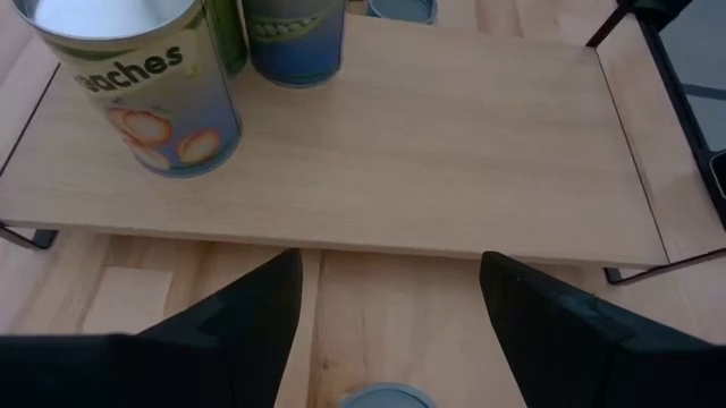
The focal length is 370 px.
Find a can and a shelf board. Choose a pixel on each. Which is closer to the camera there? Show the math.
Can: at (293, 26), depth ≈ 21.6 cm
Shelf board: at (449, 154), depth ≈ 25.1 cm
Depths: 21.6 < 25.1
Answer: can
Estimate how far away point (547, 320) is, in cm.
7.6
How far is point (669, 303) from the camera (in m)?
0.28
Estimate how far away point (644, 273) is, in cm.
25.4
